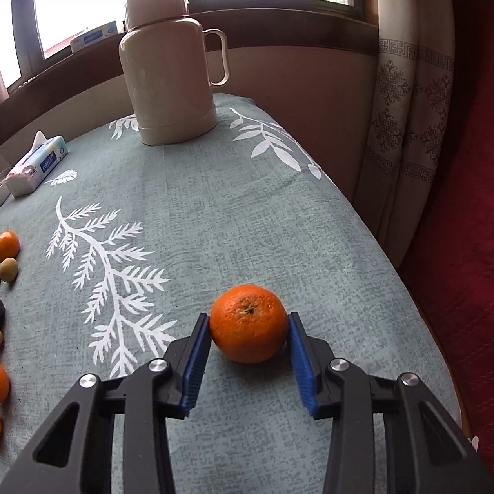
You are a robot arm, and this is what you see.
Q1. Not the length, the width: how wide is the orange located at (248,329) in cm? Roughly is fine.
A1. 4 centimeters

